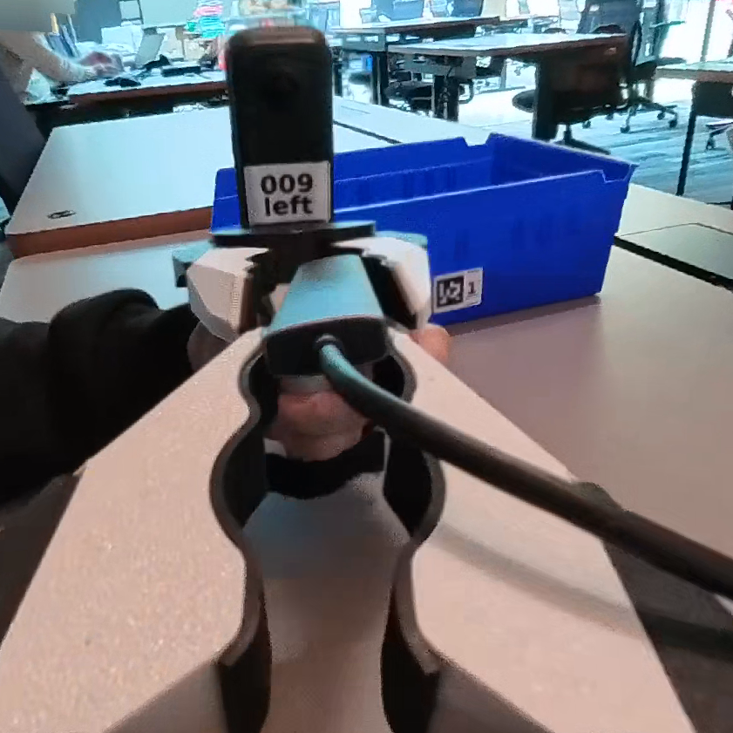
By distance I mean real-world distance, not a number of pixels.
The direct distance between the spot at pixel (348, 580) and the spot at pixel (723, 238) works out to 58 centimeters.
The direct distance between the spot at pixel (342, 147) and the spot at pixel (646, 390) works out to 87 centimeters.
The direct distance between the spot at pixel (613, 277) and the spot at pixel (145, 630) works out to 61 centimeters.
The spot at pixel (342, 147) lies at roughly 120 centimeters from the camera.
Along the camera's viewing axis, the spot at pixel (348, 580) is 30 centimeters out.
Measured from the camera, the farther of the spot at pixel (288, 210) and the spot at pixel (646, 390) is the spot at pixel (646, 390).
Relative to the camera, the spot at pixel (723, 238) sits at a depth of 71 centimeters.
